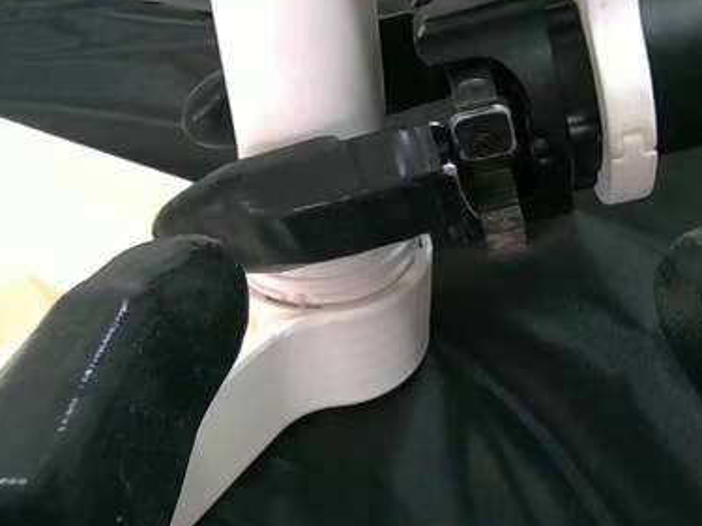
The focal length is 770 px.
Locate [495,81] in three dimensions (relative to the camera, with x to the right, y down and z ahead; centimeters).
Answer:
(2.9, -3.6, 14.9)

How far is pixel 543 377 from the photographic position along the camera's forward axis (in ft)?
0.718

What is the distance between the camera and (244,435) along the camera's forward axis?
20.0cm

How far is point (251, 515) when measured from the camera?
0.645 ft

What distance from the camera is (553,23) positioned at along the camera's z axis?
0.478 ft

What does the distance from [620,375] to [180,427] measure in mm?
164

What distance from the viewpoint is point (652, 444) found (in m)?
0.195

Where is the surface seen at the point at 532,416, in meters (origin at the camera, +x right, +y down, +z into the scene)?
(0.050, 0.042, 0.209)

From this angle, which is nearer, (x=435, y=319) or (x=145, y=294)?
(x=145, y=294)

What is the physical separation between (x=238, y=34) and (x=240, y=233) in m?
0.042

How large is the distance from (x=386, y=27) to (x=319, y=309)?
0.243 ft

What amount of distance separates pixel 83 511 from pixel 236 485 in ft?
0.484

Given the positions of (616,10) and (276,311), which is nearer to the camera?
(616,10)

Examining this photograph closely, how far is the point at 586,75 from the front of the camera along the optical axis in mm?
146

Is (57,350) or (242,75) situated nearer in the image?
(57,350)

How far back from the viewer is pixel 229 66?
16.9 cm

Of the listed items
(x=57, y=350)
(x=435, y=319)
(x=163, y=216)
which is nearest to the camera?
(x=57, y=350)

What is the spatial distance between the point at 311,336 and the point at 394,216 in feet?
0.198

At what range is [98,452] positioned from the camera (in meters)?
0.064

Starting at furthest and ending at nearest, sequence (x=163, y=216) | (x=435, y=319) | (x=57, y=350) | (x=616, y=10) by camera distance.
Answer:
(x=435, y=319) > (x=163, y=216) > (x=616, y=10) > (x=57, y=350)

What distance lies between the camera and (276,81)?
0.162m

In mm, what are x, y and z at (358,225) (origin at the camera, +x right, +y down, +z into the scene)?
(2, -8, 153)

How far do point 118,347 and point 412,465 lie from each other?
145 millimetres
